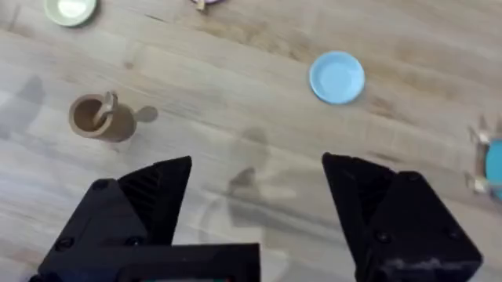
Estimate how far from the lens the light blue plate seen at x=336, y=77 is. Roughly 421 mm.
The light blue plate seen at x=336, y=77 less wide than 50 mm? no
